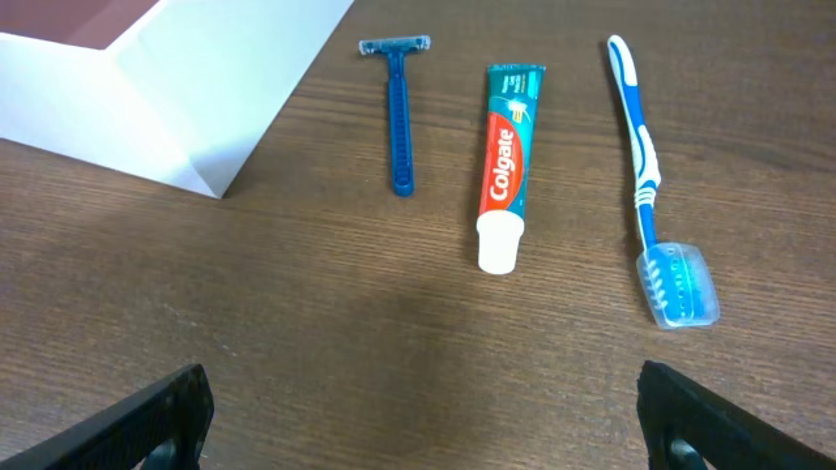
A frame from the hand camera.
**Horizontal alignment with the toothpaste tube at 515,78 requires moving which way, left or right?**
right

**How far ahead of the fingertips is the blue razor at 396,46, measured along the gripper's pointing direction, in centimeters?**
23.4 centimeters

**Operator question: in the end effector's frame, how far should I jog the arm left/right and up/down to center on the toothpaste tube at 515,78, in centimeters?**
5.9 centimeters to the right; 5.0 centimeters up

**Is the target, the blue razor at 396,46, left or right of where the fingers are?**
left

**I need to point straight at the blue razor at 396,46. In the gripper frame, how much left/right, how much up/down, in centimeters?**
1.3 centimeters to the left; 6.8 centimeters up

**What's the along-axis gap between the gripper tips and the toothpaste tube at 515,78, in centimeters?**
19.4 centimeters

